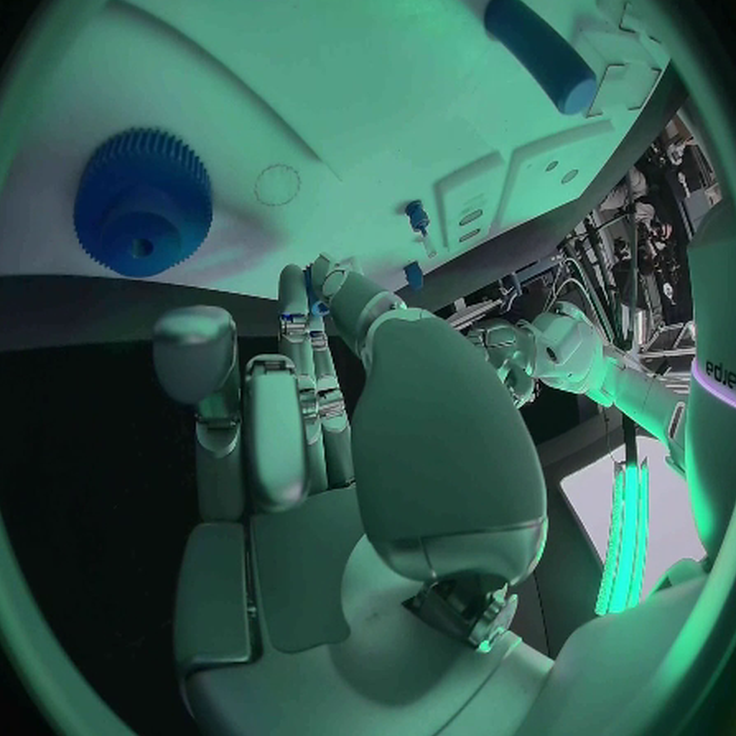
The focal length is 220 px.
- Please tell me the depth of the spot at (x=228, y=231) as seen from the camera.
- 3.9 inches.
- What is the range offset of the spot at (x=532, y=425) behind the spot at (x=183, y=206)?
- 90.7 inches.
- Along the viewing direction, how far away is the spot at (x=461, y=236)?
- 8.3 inches.
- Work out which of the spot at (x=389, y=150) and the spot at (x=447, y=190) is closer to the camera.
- The spot at (x=389, y=150).
